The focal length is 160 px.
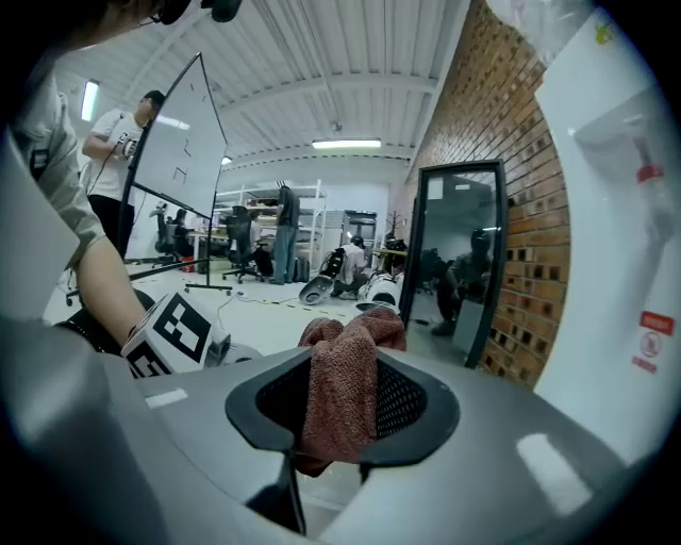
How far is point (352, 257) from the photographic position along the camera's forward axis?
1.979 meters

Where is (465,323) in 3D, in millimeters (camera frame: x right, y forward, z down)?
(490, 530, 222)

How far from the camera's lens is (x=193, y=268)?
2.292 m

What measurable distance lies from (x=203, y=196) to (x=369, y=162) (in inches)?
135.17

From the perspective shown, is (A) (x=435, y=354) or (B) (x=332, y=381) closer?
(B) (x=332, y=381)

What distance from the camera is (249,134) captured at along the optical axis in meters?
2.477

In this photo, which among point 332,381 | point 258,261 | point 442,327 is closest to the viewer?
point 332,381

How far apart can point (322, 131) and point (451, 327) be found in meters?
3.590

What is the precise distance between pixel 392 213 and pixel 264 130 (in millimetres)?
3303

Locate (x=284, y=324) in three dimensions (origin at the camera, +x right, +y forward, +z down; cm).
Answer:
(-46.4, 119.8, 45.2)

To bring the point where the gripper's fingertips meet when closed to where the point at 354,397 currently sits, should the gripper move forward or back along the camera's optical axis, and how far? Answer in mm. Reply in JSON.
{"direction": "back", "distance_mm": 34}

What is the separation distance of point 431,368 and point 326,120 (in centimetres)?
342.8

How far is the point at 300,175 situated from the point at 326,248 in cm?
197.9

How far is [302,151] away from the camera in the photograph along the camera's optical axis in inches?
126.35

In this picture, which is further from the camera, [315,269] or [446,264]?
[315,269]

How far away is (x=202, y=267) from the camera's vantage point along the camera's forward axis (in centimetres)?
233.1

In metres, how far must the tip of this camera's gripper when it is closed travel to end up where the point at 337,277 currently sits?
1.861

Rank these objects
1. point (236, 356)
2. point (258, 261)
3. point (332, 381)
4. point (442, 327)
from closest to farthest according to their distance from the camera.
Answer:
point (332, 381), point (236, 356), point (442, 327), point (258, 261)

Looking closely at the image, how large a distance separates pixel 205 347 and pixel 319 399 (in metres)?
0.123

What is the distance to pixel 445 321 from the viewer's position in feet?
1.938

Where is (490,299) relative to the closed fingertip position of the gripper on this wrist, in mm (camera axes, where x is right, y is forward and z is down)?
(536, 344, 63)

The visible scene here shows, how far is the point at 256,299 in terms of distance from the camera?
1.617m

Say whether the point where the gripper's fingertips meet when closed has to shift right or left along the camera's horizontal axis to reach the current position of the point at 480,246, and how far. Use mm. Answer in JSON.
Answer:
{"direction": "right", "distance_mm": 534}

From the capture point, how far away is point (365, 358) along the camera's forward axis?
8.2cm

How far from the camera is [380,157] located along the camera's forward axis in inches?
126.47

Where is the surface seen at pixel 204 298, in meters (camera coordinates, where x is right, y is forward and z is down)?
(-1.399, 1.317, 0.315)

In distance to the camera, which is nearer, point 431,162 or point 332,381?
point 332,381
